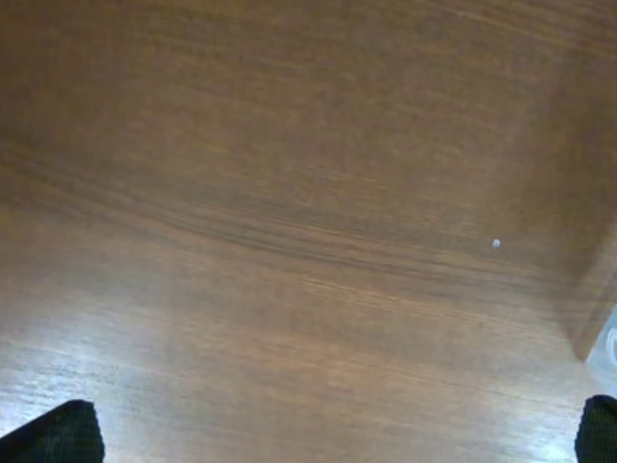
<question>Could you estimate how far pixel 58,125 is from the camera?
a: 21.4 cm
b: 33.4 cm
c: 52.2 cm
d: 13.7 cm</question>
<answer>b</answer>
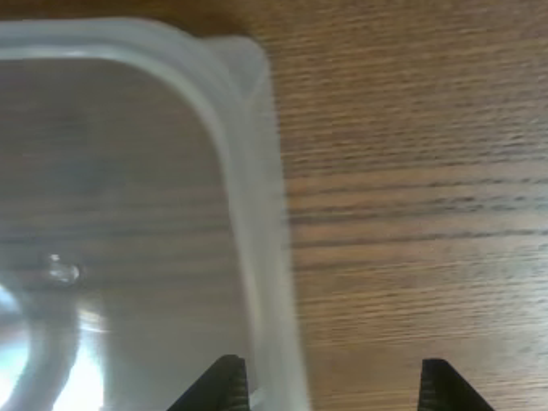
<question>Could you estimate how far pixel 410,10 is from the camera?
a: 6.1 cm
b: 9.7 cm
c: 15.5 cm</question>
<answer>c</answer>
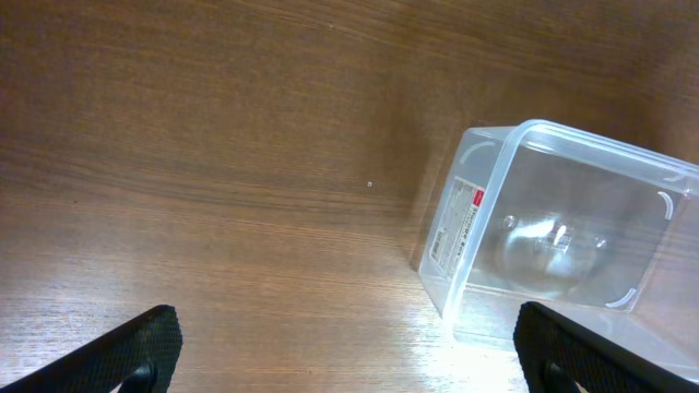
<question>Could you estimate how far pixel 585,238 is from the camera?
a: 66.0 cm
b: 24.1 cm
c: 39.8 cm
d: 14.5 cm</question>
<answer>c</answer>
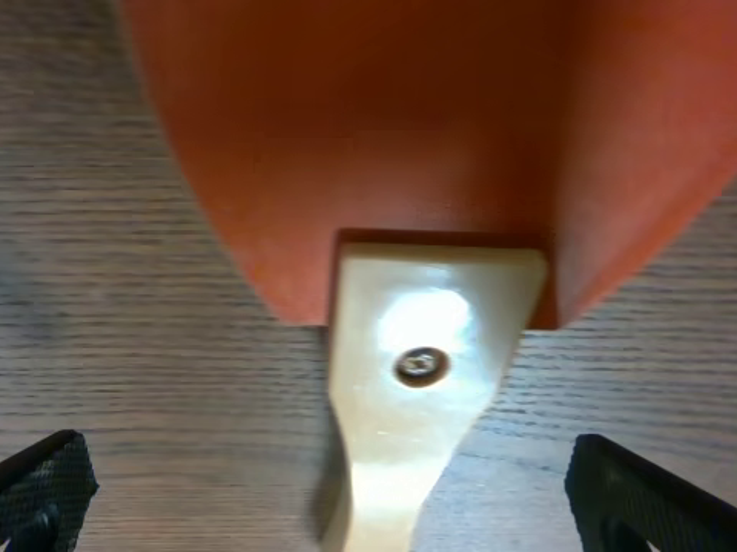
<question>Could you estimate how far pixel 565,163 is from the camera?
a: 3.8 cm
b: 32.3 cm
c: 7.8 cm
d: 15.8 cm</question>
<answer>c</answer>
